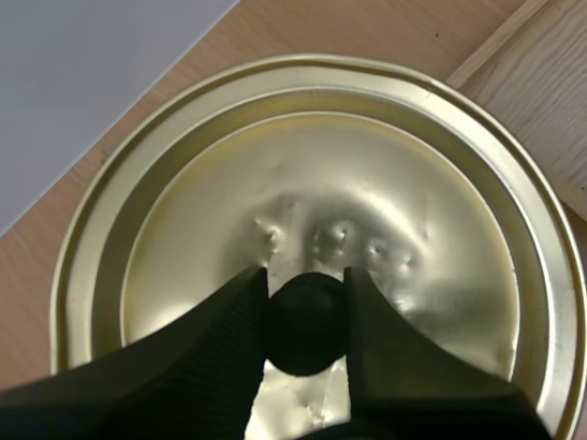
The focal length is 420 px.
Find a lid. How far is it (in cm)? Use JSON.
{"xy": [292, 165], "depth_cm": 14.5}
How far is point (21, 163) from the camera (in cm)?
27.9
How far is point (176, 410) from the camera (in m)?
0.07
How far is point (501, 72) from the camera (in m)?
0.23
